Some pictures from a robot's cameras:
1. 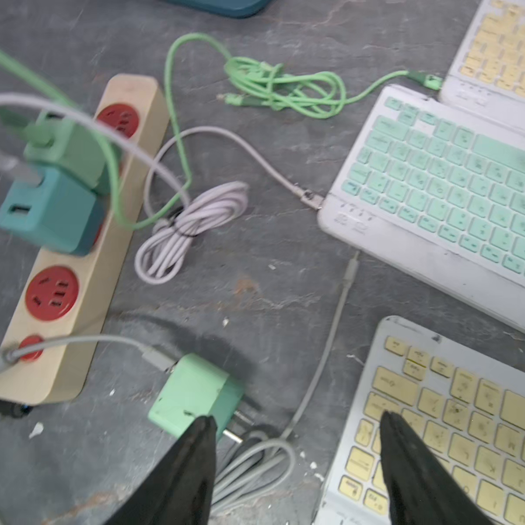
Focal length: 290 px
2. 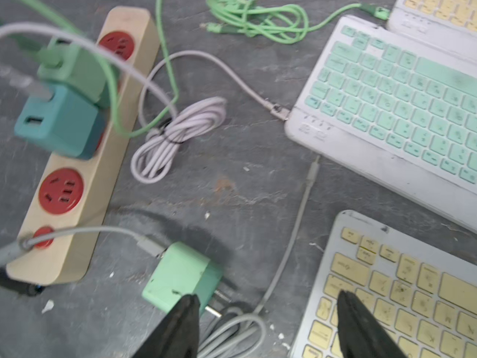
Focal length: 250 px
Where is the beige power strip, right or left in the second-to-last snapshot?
left
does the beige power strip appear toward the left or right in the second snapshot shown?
left
